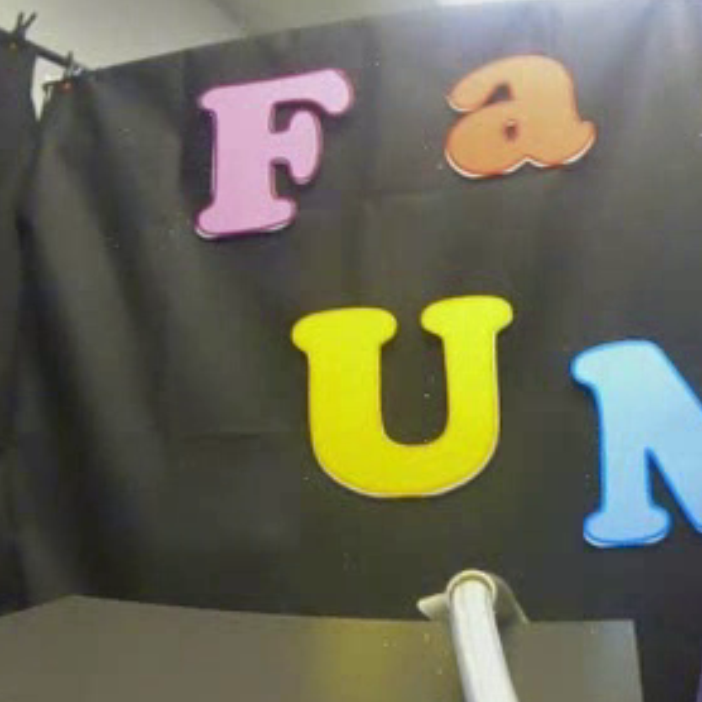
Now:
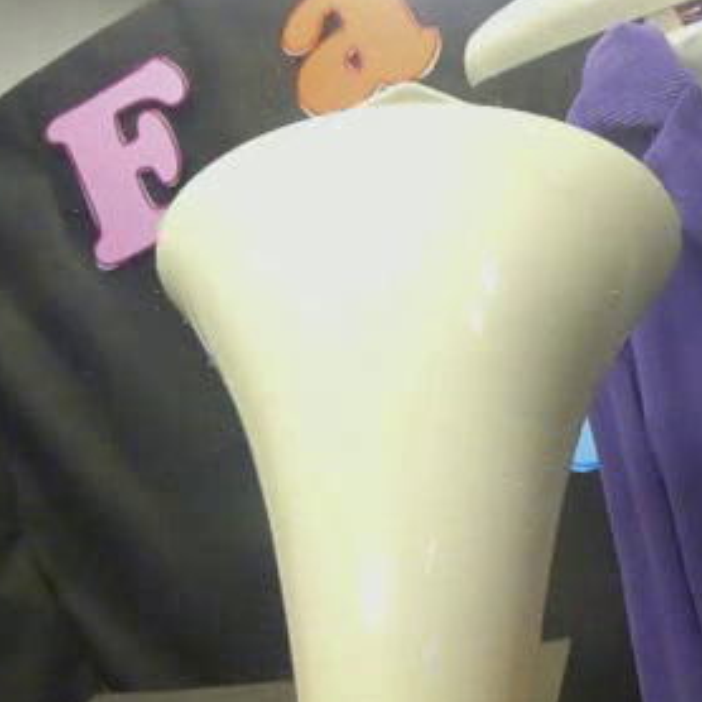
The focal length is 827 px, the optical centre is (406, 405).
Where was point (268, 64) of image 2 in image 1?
[429, 110]
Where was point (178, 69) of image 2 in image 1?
[348, 84]
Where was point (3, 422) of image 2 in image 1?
[32, 343]
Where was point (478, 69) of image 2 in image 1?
out of view
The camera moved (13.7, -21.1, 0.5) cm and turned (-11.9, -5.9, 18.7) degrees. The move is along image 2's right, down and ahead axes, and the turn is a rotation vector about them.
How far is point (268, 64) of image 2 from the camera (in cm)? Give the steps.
Same point in image 1: (429, 110)
Lens distortion: too large to triangulate
Estimated depth ≈ 105.3 cm
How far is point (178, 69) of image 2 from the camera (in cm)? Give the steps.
Same point in image 1: (348, 84)
Lens distortion: too large to triangulate
Estimated depth ≈ 106.4 cm
